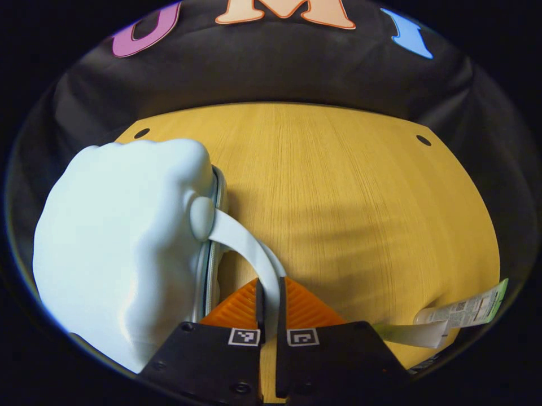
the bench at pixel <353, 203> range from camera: 25.8 centimeters
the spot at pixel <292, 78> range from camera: 37.1 centimeters
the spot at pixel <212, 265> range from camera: 13.7 centimeters
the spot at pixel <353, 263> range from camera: 20.2 centimeters
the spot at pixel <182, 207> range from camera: 12.2 centimeters
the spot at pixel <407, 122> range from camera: 43.4 centimeters
